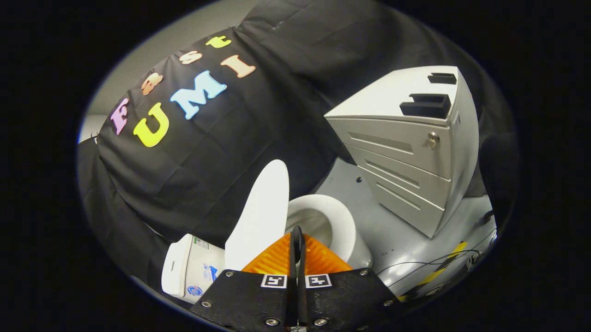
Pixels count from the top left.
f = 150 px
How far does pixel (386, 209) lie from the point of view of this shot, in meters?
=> 0.659 meters
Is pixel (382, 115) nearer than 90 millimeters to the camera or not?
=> no
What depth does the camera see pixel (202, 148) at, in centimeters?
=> 84.4 centimeters
